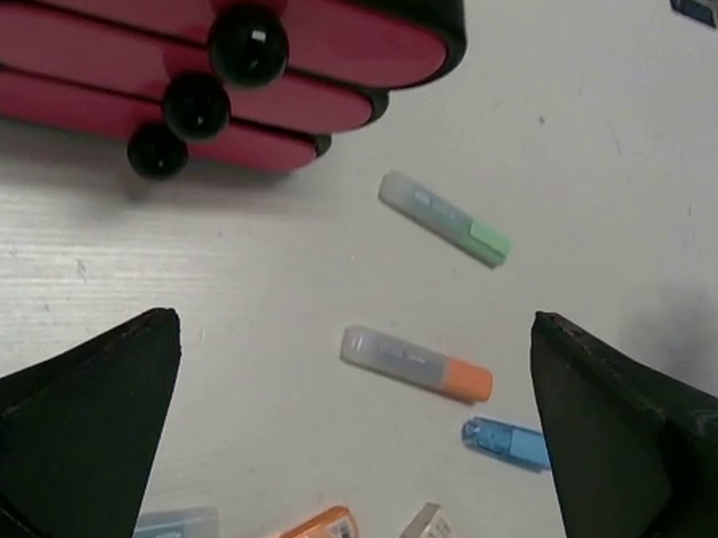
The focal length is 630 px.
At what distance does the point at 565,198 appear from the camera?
0.563 meters

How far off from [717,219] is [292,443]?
1.897 ft

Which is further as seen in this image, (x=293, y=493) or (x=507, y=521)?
(x=507, y=521)

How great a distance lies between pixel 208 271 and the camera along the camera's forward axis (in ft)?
1.219

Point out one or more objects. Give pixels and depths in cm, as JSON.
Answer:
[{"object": "knobs", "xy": [250, 42], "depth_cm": 22.5}]

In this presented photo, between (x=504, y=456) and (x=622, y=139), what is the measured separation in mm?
355

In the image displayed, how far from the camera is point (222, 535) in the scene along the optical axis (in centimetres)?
34.9

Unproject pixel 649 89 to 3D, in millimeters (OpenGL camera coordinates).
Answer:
(321, 198, -681)

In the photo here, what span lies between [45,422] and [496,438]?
1.306 ft

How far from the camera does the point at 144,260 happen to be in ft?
1.158

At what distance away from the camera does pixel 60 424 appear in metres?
0.097

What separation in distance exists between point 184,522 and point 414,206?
0.252 metres

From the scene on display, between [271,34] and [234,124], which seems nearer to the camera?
[271,34]

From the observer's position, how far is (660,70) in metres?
0.702

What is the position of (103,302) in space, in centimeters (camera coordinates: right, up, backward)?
(-13.5, -1.7, -33.8)

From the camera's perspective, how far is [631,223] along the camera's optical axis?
0.612 metres

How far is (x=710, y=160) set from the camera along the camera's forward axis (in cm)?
72.6

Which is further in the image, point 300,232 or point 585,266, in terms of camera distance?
point 585,266
